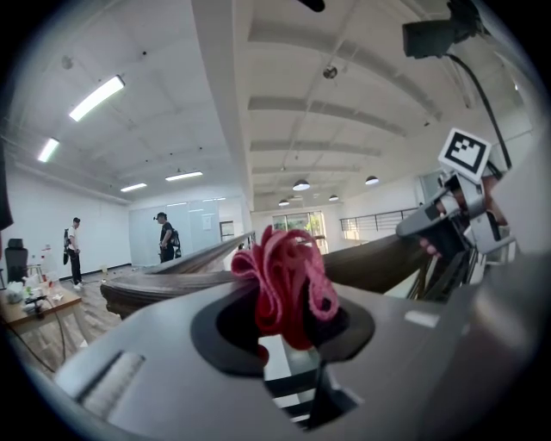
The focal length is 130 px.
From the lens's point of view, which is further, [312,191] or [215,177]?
[312,191]

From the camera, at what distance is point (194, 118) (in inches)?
88.89

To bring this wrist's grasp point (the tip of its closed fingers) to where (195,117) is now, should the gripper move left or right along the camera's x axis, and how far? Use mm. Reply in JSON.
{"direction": "left", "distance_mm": 1870}

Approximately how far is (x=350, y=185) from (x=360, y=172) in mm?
942

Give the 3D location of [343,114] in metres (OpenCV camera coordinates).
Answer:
(1.716, -2.556, 2.587)

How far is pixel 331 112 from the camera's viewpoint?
2543 millimetres

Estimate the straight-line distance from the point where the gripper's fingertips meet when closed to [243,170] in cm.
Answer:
231.6

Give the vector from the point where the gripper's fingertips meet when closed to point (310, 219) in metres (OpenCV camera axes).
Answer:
(1.861, 0.228, 6.916)

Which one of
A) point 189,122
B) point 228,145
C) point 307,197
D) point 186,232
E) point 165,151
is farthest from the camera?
point 307,197

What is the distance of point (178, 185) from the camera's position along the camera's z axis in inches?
164.71

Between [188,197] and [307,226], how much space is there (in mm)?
5812

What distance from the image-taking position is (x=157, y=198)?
12.777 ft

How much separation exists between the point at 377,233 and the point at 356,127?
4.936m

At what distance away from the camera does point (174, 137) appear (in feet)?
8.497

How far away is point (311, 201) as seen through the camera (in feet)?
22.408

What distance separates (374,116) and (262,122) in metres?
3.200

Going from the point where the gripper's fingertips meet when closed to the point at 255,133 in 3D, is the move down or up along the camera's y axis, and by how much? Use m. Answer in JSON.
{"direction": "up", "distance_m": 2.324}

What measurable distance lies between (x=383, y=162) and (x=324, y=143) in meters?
3.044

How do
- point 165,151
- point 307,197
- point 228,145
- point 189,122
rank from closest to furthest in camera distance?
point 228,145
point 189,122
point 165,151
point 307,197

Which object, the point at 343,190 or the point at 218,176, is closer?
the point at 218,176

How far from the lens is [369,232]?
19.151ft

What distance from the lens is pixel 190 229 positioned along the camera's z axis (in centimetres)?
405.9

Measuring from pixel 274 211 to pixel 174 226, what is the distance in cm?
467.7

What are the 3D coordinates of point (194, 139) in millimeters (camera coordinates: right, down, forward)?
(-2259, -2057, 2894)

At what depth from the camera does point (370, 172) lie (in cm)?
527.9

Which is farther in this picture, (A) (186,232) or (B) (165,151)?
(A) (186,232)

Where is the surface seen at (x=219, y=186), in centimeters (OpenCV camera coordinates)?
(-216.5, -105.8, 465.0)
